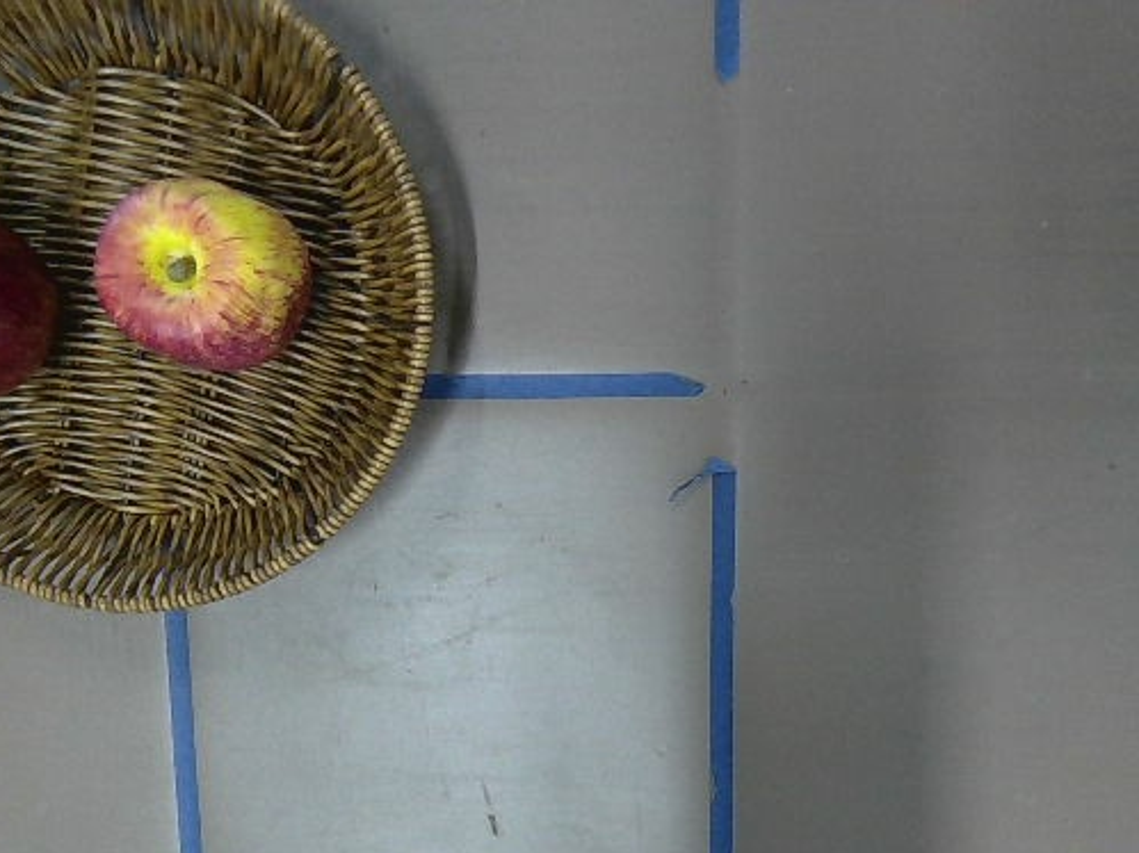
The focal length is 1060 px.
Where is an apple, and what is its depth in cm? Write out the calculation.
Location: (202, 267)
Opposite edges: (167, 356), (237, 193)
Apparent size = sqrt((237 - 167)**2 + (356 - 193)**2) = 177 px
Real size ~ 6.4 cm
Depth = focal length * real size / apparent size = 1060 * 6.4 / 177 = 38.3 cm
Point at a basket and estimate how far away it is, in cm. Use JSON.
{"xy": [135, 480], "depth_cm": 44.3}
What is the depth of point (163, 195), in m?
0.370
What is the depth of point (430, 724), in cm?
46.1
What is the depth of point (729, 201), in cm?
42.9
